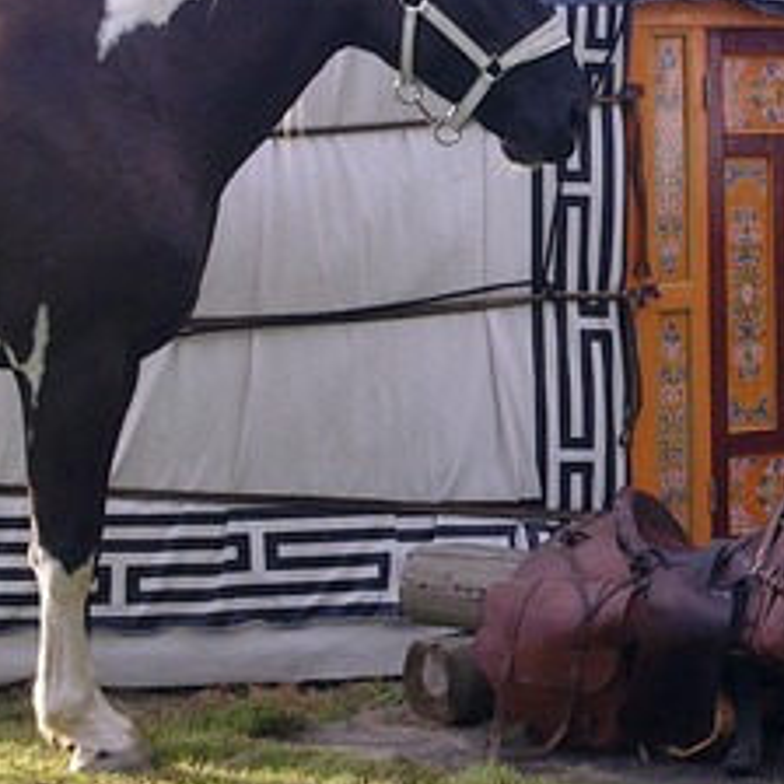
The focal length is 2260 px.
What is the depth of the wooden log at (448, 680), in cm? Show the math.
Opposite edges: (448, 634), (449, 727)
Actual size ≈ 16.5 cm
Apparent size = √((449 − 448)² + (727 − 634)²) = 93 px
Depth = focal length × actual size ÷ apparent size = 2260 × 16.5 ÷ 93 = 401.0 cm
